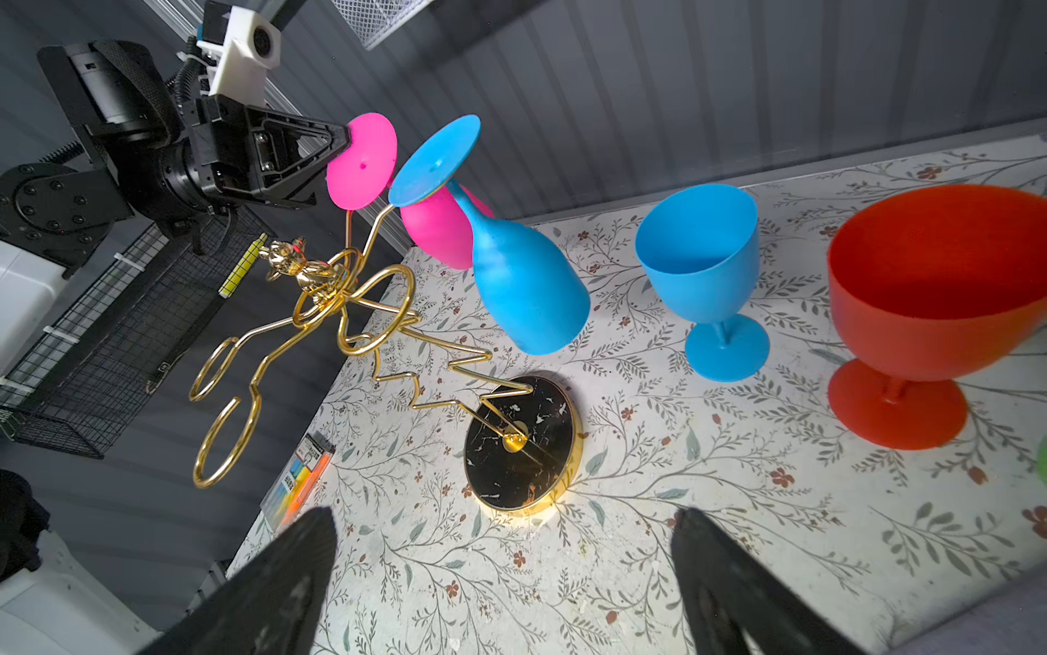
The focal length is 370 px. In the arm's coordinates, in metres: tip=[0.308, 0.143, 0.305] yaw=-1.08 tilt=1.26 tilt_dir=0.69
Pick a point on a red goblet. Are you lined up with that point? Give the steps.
Red goblet: pixel (936, 257)
Spot straight below the gripper: (699, 625)
Error right in the picture ≈ 0.205 m
Error up in the picture ≈ 0.143 m
Picture right, in the arm's axes = (cos(yaw), sin(yaw)) = (cos(-1.08), sin(-1.08)) = (0.471, -0.882)
Picture up, in the arm's axes = (-sin(yaw), cos(yaw)) = (0.882, 0.471)
Move = error right · picture right + error up · picture up = 0.205 · (0.471, -0.882) + 0.143 · (0.882, 0.471) = (0.223, -0.113) m
Goal = tip + move = (0.308, 0.143) + (0.223, -0.113) = (0.531, 0.030) m
Length of the move = √(0.223² + (-0.113)²) = 0.250 m
Lined up (within 0.02 m)? 0.250 ≥ 0.02, so no
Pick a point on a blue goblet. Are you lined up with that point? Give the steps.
Blue goblet: pixel (696, 235)
Spot straight below the gripper: (699, 625)
Error right in the picture ≈ 0.102 m
Error up in the picture ≈ 0.235 m
Picture right, in the arm's axes = (cos(yaw), sin(yaw)) = (cos(-1.08), sin(-1.08)) = (0.471, -0.882)
Picture up, in the arm's axes = (-sin(yaw), cos(yaw)) = (0.882, 0.471)
Move = error right · picture right + error up · picture up = 0.102 · (0.471, -0.882) + 0.235 · (0.882, 0.471) = (0.255, 0.021) m
Goal = tip + move = (0.308, 0.143) + (0.255, 0.021) = (0.563, 0.164) m
Length of the move = √(0.255² + 0.021²) = 0.256 m
Lined up (within 0.02 m)? 0.256 ≥ 0.02, so no
